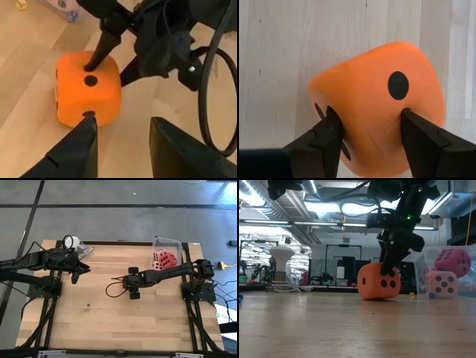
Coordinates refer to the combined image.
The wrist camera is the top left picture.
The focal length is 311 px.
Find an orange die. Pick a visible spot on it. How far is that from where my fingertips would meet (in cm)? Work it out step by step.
Where the fingertips would meet: at (120, 131), depth ≈ 11.0 cm
Orange die: at (88, 89), depth ≈ 38.1 cm
Ahead = object depth − fingertip depth = 38.1 − 11.0 = 27.1 cm
Right of the fingertips ≈ -1.4 cm
Down from the fingertips ≈ -0.4 cm
Total distance = √(ahead² + right² + down²) = √(27.1² + (-1.4)² + (-0.4)²) = 27.1 cm
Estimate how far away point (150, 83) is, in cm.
53.9
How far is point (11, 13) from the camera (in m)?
0.54
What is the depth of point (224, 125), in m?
0.53
